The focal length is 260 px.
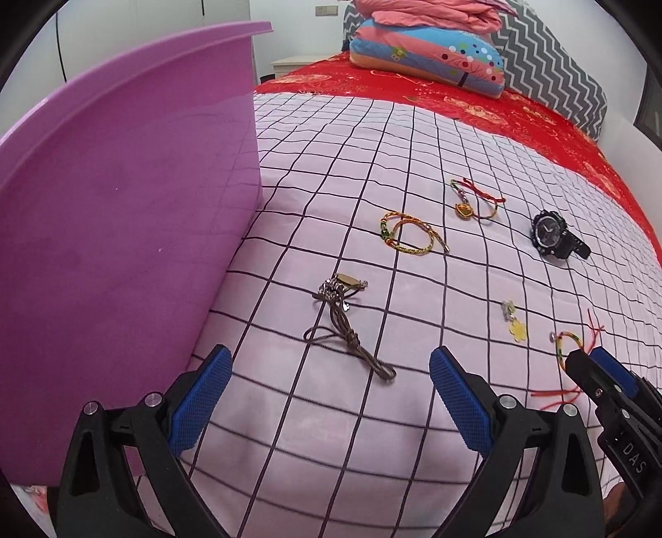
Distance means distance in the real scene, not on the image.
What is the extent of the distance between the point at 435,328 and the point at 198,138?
0.209m

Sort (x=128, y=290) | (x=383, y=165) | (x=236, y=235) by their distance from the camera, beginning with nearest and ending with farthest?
(x=128, y=290)
(x=236, y=235)
(x=383, y=165)

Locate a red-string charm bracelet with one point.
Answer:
(475,201)

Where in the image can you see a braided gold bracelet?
(408, 236)

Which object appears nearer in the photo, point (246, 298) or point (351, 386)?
point (351, 386)

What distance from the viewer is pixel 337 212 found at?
0.800ft

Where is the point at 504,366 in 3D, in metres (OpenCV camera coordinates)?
(0.142, 0.074, 0.163)

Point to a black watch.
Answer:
(552, 236)

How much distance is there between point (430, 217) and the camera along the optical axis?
251 mm

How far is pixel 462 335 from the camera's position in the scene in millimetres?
179

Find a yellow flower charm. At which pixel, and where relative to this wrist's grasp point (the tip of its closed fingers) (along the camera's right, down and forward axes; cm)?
(516,326), offset (16.8, 1.1, 5.1)

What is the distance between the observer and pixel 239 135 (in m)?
0.164

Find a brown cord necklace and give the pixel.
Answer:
[345, 326]

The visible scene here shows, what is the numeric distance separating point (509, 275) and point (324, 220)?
0.644ft

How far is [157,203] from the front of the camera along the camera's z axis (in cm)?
10.1

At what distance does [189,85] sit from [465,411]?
0.189m

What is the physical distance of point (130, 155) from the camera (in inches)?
2.78

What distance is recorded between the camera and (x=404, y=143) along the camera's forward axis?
1.125 feet

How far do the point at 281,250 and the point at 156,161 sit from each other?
5.42 inches

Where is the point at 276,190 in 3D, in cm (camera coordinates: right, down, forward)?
(-6.1, -9.5, 26.6)

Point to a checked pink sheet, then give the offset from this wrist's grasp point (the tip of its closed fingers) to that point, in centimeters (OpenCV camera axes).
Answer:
[413,137], offset (13.7, -26.6, 23.0)

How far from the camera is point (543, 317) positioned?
18.5 cm

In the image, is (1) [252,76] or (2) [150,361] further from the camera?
(1) [252,76]
